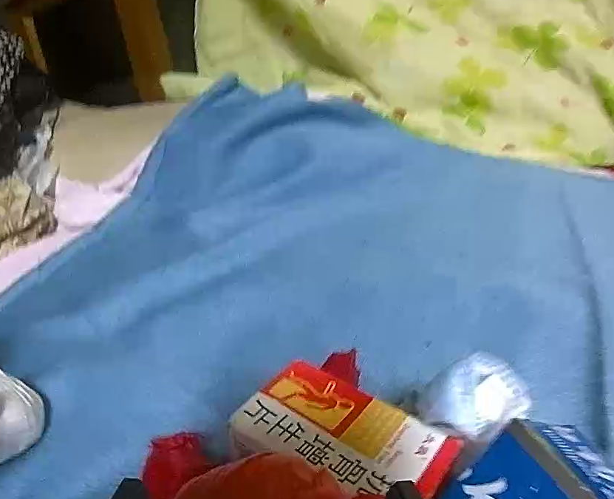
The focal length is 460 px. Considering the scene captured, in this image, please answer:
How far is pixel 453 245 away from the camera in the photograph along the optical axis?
360 millimetres

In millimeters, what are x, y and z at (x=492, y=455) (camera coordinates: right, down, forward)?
(55, 56, 114)

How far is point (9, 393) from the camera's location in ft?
0.697

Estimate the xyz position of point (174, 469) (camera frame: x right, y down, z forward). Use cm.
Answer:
(-5.8, 9.6, 17.7)

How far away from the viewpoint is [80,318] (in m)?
0.322

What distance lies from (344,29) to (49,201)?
1.748 feet

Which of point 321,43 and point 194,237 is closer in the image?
point 194,237

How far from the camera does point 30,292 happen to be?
1.262 feet

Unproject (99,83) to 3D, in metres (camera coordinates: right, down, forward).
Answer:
(-0.446, -0.403, 0.908)

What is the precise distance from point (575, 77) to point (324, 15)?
0.414 meters

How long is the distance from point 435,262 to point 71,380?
0.278 meters

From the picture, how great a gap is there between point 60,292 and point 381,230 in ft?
0.959

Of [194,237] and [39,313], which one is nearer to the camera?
[39,313]

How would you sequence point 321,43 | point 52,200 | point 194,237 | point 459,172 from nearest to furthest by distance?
point 194,237, point 459,172, point 52,200, point 321,43

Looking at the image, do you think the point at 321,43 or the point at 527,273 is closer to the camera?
the point at 527,273

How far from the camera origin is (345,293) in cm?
31.7

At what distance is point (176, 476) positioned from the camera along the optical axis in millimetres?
173

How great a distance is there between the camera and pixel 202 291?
0.336 m

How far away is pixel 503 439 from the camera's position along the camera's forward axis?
0.115 m

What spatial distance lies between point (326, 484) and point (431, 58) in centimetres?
69.9

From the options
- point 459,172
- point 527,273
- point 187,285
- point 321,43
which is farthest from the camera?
point 321,43

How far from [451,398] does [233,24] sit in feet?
3.099

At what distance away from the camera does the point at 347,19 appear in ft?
2.248
